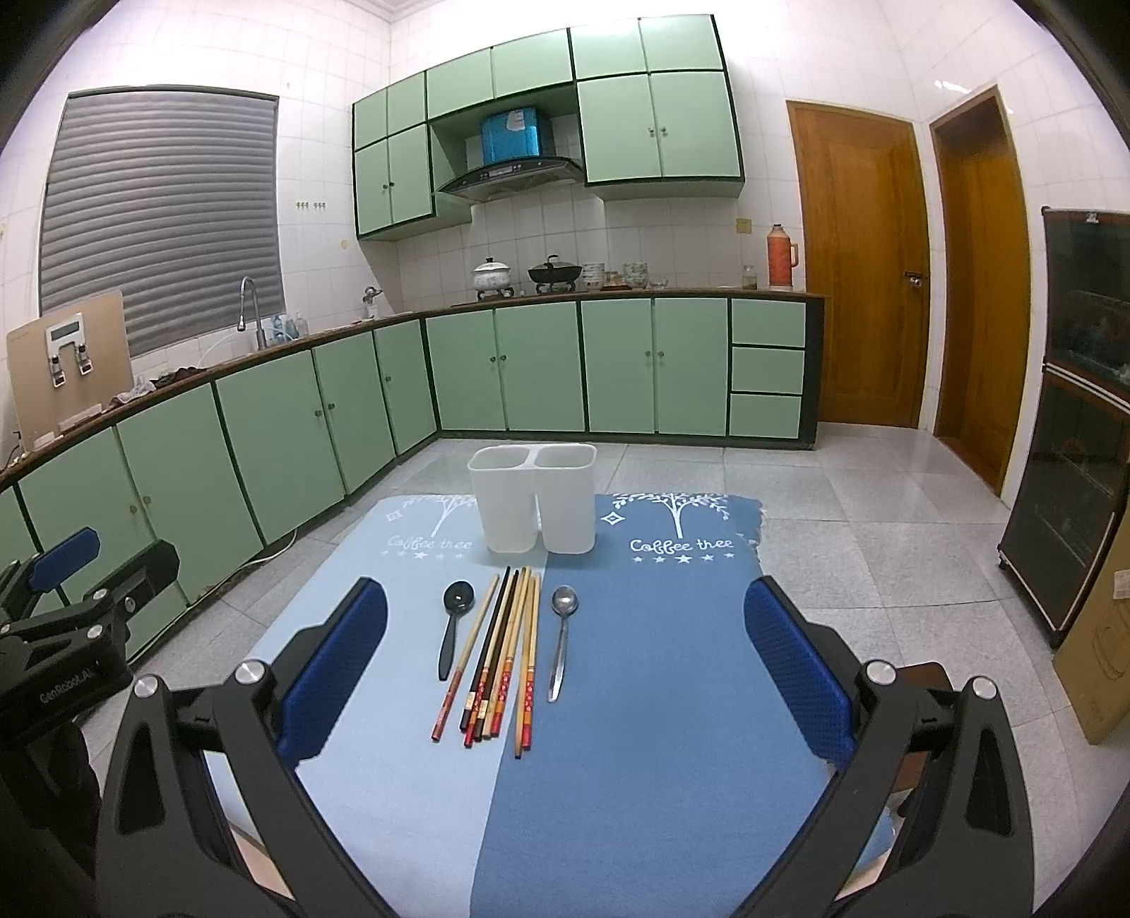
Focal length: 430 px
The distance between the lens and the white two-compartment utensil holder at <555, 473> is 49.0 cm.
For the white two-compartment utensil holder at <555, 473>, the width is 14.2 cm.
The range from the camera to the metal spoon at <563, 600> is 45.2 cm.
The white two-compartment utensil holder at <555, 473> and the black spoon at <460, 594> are 17.5 cm apart.
